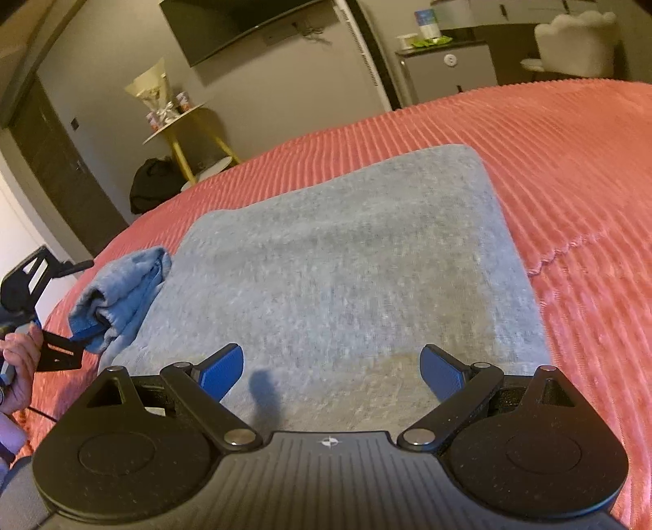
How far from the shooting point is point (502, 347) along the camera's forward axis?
12.8 cm

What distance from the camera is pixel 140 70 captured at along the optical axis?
144.8 centimetres

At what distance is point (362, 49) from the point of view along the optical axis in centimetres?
116.0

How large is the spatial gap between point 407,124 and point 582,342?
396mm

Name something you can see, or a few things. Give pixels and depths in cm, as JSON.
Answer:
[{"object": "pink bedspread", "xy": [571, 171], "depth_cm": 20.8}]

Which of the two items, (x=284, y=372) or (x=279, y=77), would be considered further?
(x=279, y=77)

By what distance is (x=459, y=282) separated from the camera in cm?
16.4

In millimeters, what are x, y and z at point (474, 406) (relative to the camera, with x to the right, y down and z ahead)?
(37, 32, 66)

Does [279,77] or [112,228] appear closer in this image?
[279,77]

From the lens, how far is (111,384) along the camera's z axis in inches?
2.75

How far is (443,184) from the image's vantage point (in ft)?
0.714

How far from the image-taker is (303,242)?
0.245 meters

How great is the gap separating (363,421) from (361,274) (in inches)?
3.86

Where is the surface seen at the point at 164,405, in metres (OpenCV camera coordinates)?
(-0.049, 0.039, 0.078)

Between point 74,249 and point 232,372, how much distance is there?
3333 millimetres

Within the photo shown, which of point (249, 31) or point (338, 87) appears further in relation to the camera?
point (338, 87)

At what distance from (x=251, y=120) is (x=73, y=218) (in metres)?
2.134

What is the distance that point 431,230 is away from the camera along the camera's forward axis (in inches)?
7.75
